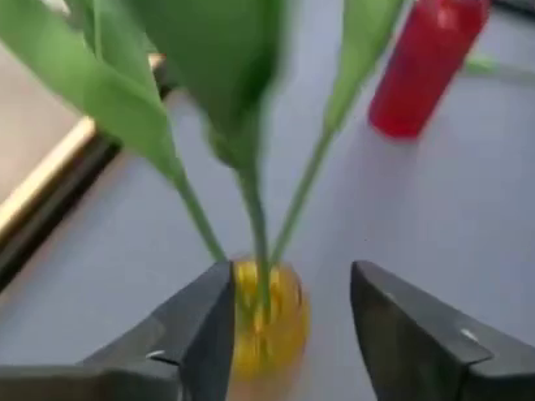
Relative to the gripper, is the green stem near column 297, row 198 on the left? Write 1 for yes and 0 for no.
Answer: 0
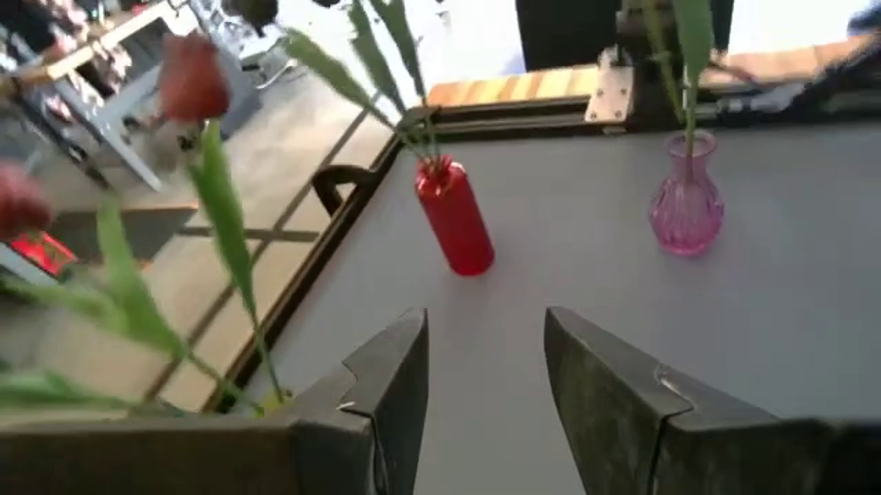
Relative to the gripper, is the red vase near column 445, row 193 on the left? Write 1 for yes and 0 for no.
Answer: 1
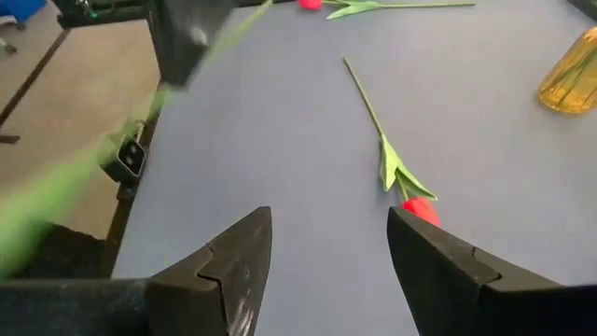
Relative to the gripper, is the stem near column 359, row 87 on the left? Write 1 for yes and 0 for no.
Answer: 0
